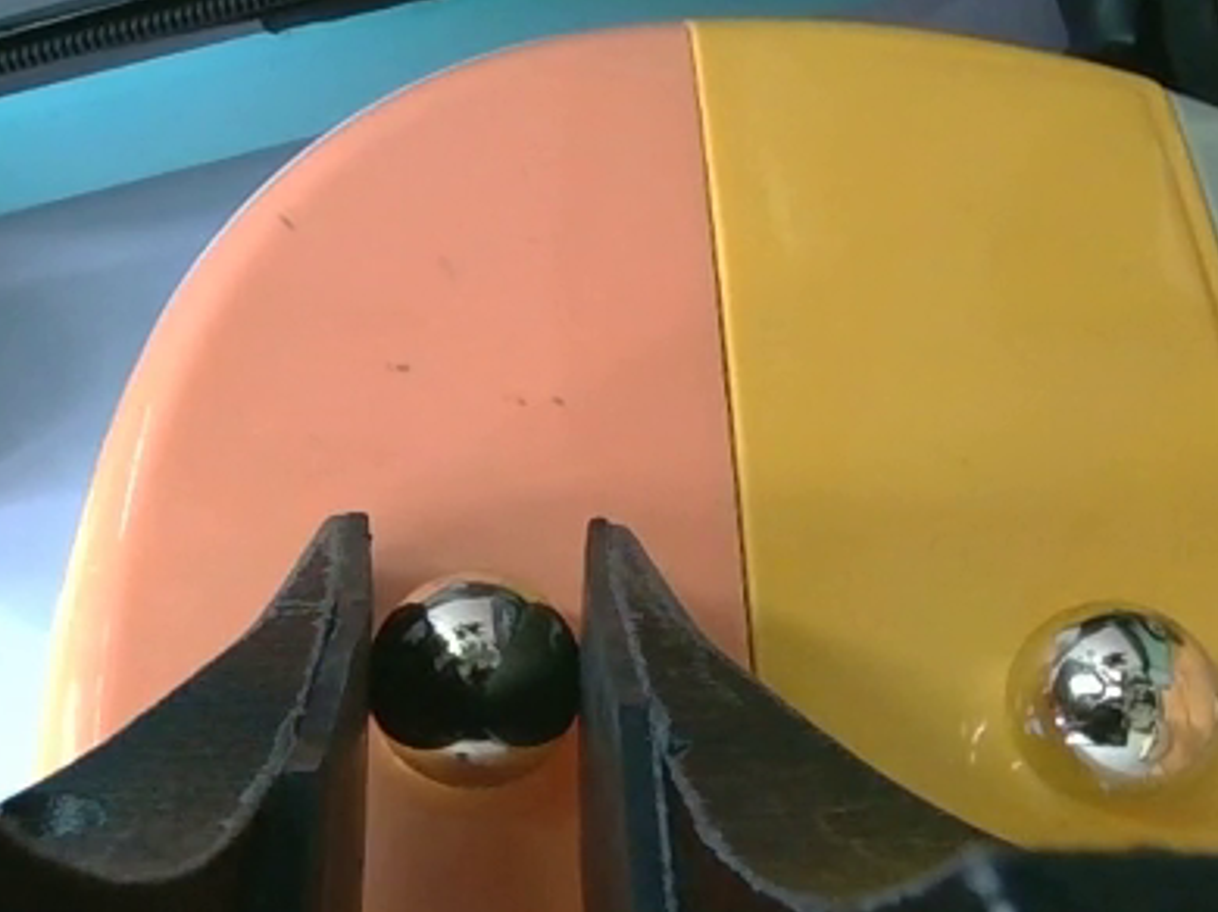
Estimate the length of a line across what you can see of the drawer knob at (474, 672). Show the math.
Physical span ≈ 1.9 cm
Edges: (474, 582), (474, 785)
Apparent span = 785 - 582 = 203 px
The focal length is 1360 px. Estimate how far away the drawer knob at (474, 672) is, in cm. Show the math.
Distance = focal length * physical span / apparent span = 1360 * 1.9 / 203 = 12.7 cm
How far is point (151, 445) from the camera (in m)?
0.152
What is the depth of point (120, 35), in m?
0.219
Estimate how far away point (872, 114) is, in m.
0.187
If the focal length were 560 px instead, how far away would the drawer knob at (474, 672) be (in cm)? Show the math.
Distance = focal length * physical span / apparent span = 560 * 1.9 / 203 = 5.2 cm
